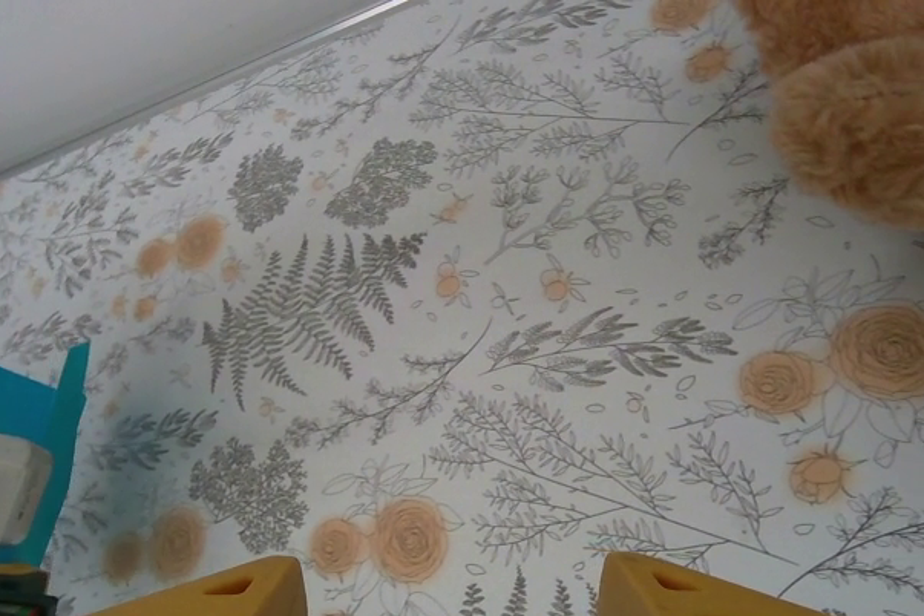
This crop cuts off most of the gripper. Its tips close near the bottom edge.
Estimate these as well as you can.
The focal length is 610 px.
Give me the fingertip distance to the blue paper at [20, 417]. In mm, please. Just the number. 339
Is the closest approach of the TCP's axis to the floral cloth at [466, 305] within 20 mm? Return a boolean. false
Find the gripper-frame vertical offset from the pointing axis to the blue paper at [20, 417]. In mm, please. 101 down
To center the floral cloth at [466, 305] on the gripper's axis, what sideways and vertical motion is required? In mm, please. 8 right; 37 down
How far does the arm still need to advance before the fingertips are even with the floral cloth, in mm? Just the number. 223
